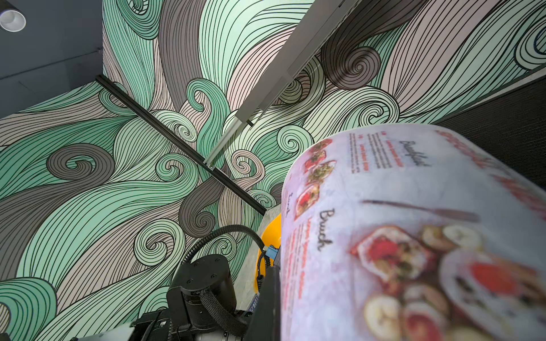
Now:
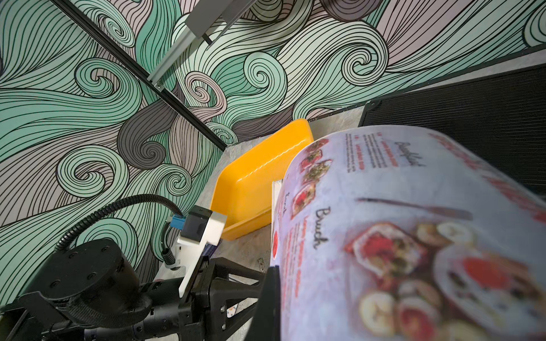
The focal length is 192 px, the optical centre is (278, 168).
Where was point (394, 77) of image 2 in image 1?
[410, 120]
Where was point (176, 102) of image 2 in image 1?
[224, 176]
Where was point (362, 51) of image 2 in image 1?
[373, 107]
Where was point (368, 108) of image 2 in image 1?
hidden
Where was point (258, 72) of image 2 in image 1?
[289, 140]
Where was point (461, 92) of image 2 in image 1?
[472, 115]
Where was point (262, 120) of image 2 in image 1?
hidden
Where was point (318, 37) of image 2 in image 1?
[333, 104]
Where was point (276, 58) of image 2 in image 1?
[302, 127]
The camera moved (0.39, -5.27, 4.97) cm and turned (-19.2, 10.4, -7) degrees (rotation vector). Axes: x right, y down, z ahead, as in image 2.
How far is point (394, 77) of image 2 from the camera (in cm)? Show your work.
In image 1: (410, 120)
Lens distortion: small, but non-square pixels can throw off triangulation
Depth ≈ 49.0 cm
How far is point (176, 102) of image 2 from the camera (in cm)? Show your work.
In image 1: (224, 176)
Lens distortion: small
With the camera's turn undone = (224, 176) rotated by (19.2, -10.4, 7) degrees = (183, 98)
Parallax in x = 183 − 176 = 7 px, too small to triangulate
Depth ≈ 81.2 cm
